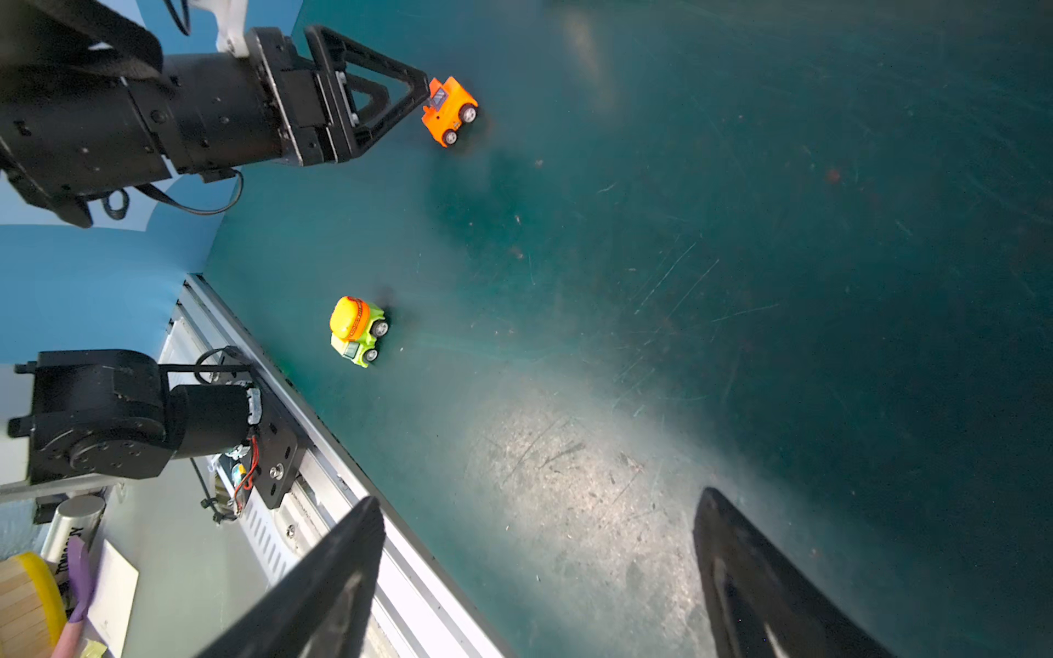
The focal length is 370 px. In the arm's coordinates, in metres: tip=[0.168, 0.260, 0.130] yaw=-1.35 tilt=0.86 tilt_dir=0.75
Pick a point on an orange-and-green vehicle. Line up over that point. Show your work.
Orange-and-green vehicle: at (356, 321)
Spot straight below the gripper: (640, 453)
Gap right in the image: about -0.203 m
Gap up in the image: about 0.085 m
Image right, in the arm's axes = (cos(yaw), sin(yaw)) = (cos(-1.35), sin(-1.35)) = (0.219, -0.976)
Image up, in the arm's axes = (-sin(yaw), cos(yaw)) = (0.976, 0.219)
Move = gap right * image right + gap up * image up = -0.203 * (0.219, -0.976) + 0.085 * (0.976, 0.219) = (0.039, 0.217) m
New position = tip + move = (0.168, 0.260) + (0.039, 0.217) = (0.207, 0.477) m
Length of the move = sqrt(0.039^2 + 0.217^2) = 0.220 m
Lined up already (within 0.02 m)? 0.220 >= 0.02, so no
